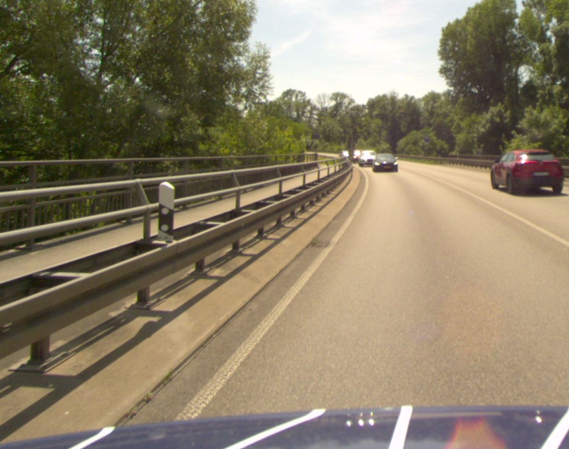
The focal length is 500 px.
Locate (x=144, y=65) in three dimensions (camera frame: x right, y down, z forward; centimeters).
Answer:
(-549, -665, 2205)

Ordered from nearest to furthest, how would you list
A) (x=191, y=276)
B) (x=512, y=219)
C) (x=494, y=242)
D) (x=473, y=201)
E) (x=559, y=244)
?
1. (x=191, y=276)
2. (x=559, y=244)
3. (x=494, y=242)
4. (x=512, y=219)
5. (x=473, y=201)

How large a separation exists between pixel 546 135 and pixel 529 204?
3735 centimetres

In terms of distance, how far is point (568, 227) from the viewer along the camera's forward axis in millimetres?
9442

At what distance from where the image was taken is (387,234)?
10.0 metres

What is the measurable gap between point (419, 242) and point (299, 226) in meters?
3.16

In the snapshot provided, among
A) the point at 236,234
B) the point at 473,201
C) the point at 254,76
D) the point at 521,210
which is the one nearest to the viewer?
the point at 236,234

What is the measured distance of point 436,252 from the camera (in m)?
8.10

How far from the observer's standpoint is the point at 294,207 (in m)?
9.99

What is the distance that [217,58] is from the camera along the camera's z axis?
2368 centimetres

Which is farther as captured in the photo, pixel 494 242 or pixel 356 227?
pixel 356 227

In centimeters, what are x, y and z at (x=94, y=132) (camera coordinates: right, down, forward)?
(-630, -333, 1934)

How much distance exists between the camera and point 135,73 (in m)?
20.6

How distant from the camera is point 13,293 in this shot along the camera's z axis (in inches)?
254

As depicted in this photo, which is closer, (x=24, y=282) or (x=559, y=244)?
(x=24, y=282)

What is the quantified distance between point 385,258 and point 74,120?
11068 mm

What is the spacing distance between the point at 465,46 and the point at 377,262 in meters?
74.0

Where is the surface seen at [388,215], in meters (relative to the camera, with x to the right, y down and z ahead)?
(2.80, -0.20, 12.93)

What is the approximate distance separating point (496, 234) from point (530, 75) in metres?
72.1

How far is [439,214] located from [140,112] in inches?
448

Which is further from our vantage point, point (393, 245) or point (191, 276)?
point (393, 245)

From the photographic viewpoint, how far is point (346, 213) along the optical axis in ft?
45.8

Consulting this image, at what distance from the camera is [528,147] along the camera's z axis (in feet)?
138
